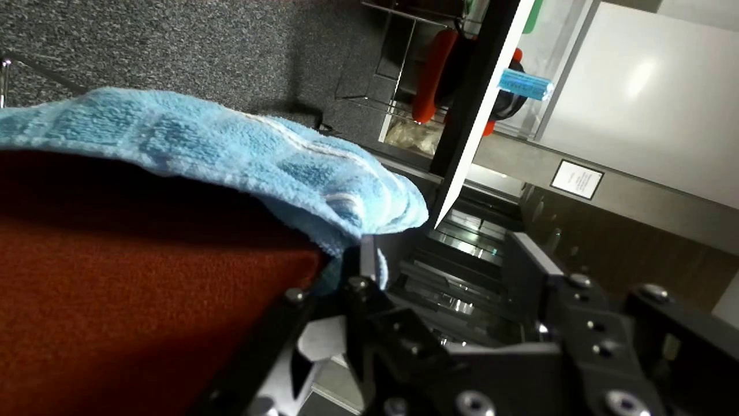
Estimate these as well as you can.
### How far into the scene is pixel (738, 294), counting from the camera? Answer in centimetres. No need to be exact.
293 cm

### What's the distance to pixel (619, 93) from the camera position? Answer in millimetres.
2910 mm

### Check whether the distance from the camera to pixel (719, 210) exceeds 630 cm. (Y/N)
N

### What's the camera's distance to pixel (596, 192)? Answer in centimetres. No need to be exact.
299 cm

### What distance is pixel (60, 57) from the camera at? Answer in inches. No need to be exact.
30 in

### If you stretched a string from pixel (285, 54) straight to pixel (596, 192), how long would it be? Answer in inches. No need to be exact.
103 in

